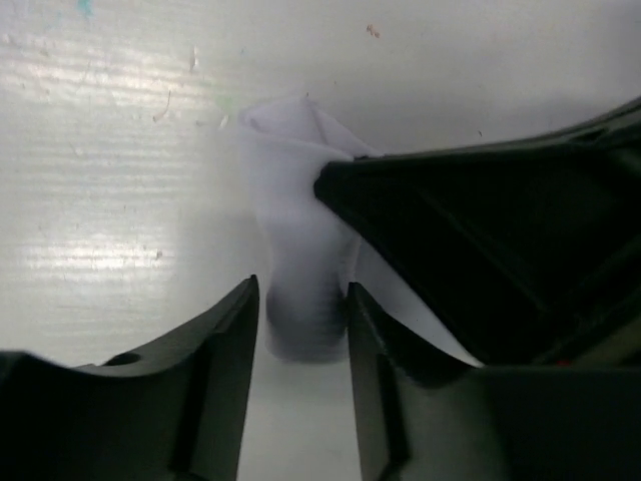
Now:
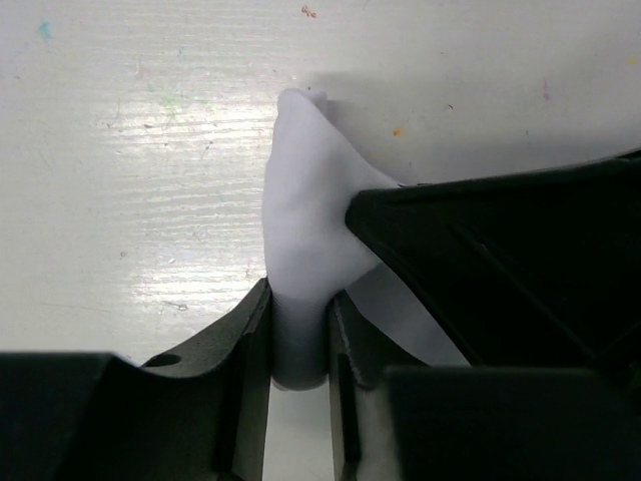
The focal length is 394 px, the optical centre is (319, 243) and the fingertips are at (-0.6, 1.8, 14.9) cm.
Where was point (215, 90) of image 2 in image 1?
[275, 93]
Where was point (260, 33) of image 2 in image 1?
[323, 42]
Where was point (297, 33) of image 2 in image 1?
[359, 49]
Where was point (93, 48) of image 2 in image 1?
[143, 33]
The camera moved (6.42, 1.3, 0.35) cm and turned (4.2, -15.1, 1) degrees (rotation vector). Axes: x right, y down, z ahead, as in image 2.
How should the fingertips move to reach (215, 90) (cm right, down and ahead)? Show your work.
Same point in image 1: (275, 93)
Lens distortion: small
Without the rotation = (275, 93) rotated by (-4.2, 15.1, -1) degrees = (377, 125)
Parallax in x = 377 − 215 = 162 px
Pixels from centre = 377 − 319 = 58 px
Depth = (focal length × move right − pixels from centre × move ahead) / parallax = (394 × 6.42 − 58 × 0.35) / 162 = (2529.48 − 20.3) / 162 = 2509.18 / 162 = 15.5 cm
Right of the camera = (x − centre x) × depth / focal length = (215 − 319) × 15.5 / 394 = -4.1 cm
Down from the camera = (y − centre y) × depth / focal length = (90 − 243) × 15.5 / 394 = -6.0 cm
From the fingertips = (right, down, depth) − fingertips = (-4.1, -6.0, 15.5) − (-0.6, 1.8, 14.9) = (-3.5, -7.8, 0.6) cm
Would the fingertips close on that exact spot? no
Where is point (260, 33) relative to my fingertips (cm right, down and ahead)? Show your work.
Same point in image 1: (323, 42)
Lens distortion: small
Without the rotation = (323, 42) rotated by (-4.2, 15.1, -1) degrees = (424, 70)
Parallax in x = 424 − 260 = 164 px
Pixels from centre = 424 − 319 = 105 px
Depth = (focal length × move right − pixels from centre × move ahead) / parallax = (394 × 6.42 − 105 × 0.35) / 164 = (2529.48 − 36.75) / 164 = 2492.73 / 164 = 15.2 cm
Right of the camera = (x − centre x) × depth / focal length = (260 − 319) × 15.2 / 394 = -2.3 cm
Down from the camera = (y − centre y) × depth / focal length = (33 − 243) × 15.2 / 394 = -8.1 cm
From the fingertips = (right, down, depth) − fingertips = (-2.3, -8.1, 15.2) − (-0.6, 1.8, 14.9) = (-1.7, -9.9, 0.3) cm
Would the fingertips close on that exact spot? no
